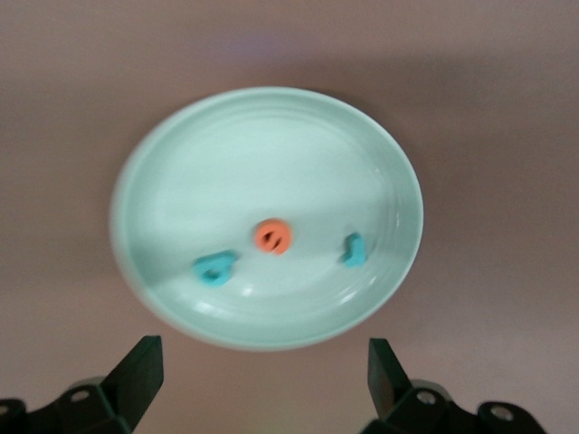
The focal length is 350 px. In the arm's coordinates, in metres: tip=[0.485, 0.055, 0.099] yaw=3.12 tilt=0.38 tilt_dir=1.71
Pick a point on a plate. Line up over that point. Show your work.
Plate: pixel (254, 160)
Where the gripper would land: (266, 238)
Gap right in the image ≈ -0.004 m
Gap up in the image ≈ 0.057 m
Image right, in the arm's axes = (cos(yaw), sin(yaw)) = (cos(3.12), sin(3.12)) = (-1.000, 0.022)
Image up, in the arm's axes = (-sin(yaw), cos(yaw)) = (-0.022, -1.000)
Move = gap right × image right + gap up × image up = -0.004 × (-1.000, 0.022) + 0.057 × (-0.022, -1.000) = (0.003, -0.057) m
Target = tip + move = (0.485, 0.055) + (0.003, -0.057) = (0.488, -0.002) m
Distance to move = √(0.003² + (-0.057)²) = 0.057 m
Lined up to begin with (within 0.02 m)? 0.057 ≥ 0.02, so no
